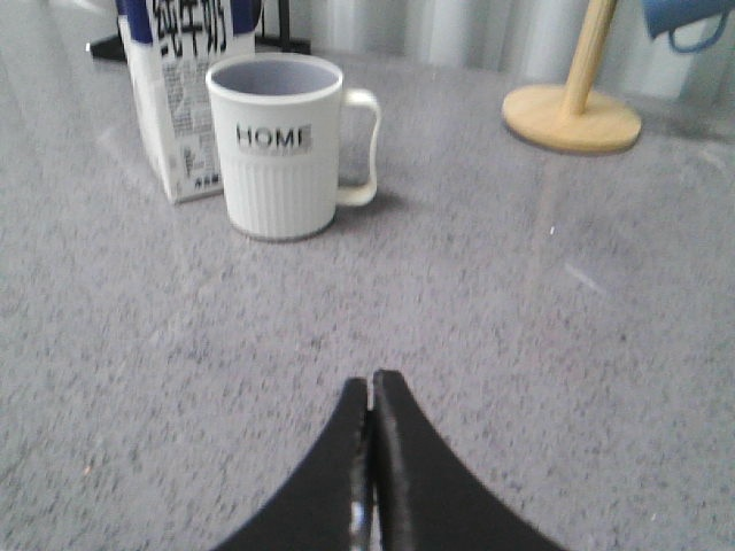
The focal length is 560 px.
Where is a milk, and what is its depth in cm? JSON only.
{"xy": [185, 96], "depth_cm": 35.8}
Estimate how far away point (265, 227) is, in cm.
35.7
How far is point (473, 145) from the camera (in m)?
0.50
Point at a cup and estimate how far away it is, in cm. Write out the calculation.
Location: (281, 150)
Edge pixels: (285, 53), (315, 232)
Apparent span = sqrt((315 - 285)^2 + (232 - 53)^2) = 181 px
Real span: about 11.2 cm
Depth = focal length * real span / apparent span = 560 * 11.2 / 181 = 34.7 cm
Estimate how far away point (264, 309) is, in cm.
31.1
